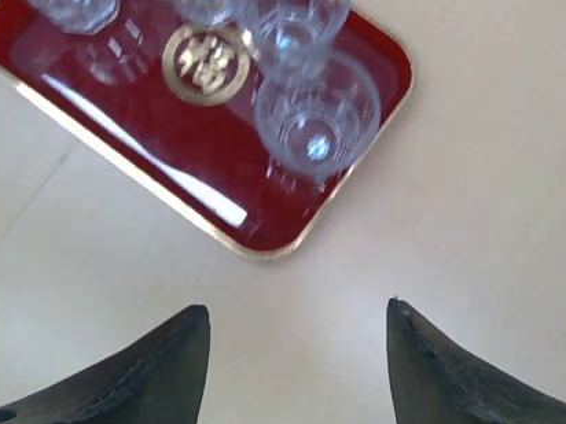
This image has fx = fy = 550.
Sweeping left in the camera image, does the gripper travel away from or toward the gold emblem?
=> toward
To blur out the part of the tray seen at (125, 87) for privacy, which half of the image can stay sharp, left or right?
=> right
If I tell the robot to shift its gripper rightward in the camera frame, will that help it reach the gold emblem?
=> no
